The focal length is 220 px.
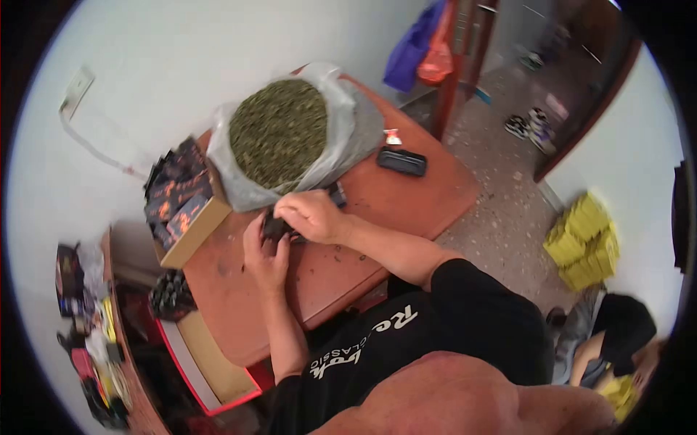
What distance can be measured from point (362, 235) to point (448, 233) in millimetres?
979

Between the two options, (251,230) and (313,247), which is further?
(313,247)

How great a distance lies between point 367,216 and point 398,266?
0.442 feet

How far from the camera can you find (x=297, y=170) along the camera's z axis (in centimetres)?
46.0

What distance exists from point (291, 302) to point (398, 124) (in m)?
0.504

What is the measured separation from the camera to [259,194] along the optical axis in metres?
0.410

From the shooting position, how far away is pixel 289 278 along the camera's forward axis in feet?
1.496

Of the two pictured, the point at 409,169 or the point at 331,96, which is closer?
the point at 331,96

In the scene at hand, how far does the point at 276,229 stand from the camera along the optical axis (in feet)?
1.269

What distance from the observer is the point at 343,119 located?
0.415m

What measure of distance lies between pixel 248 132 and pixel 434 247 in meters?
0.440

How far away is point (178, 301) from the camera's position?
1.831 ft

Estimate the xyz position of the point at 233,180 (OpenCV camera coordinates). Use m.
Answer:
(-0.239, -0.074, 0.414)

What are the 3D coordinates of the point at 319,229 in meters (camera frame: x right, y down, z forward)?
(-0.045, 0.021, 0.331)

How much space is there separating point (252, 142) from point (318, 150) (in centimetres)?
14.4

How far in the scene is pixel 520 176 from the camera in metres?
1.256

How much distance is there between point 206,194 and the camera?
53.6 cm

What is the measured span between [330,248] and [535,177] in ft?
5.552

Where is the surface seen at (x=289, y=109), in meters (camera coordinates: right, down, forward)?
(-0.129, -0.230, 0.430)

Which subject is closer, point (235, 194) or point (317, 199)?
point (317, 199)

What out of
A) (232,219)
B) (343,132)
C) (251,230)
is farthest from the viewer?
(232,219)

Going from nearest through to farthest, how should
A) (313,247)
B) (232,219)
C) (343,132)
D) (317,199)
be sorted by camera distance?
(317,199)
(343,132)
(313,247)
(232,219)

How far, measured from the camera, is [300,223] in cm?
32.3
